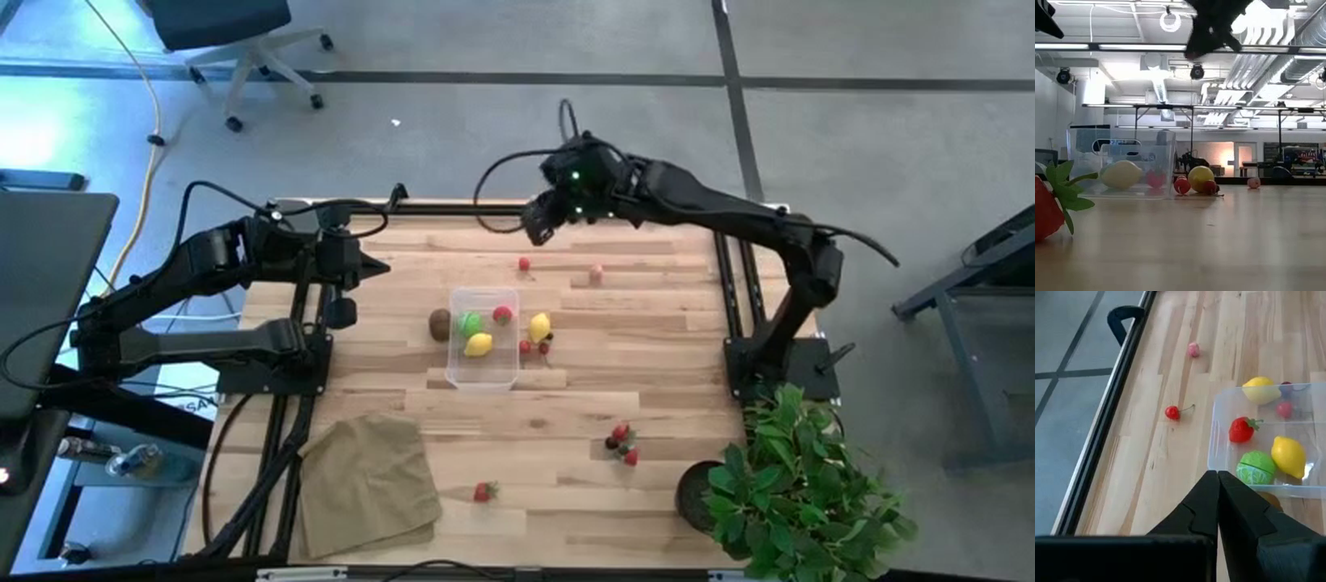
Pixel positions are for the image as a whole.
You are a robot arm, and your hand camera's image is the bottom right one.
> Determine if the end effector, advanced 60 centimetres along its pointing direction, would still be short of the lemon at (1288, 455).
No.
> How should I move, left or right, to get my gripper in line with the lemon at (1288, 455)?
Right.
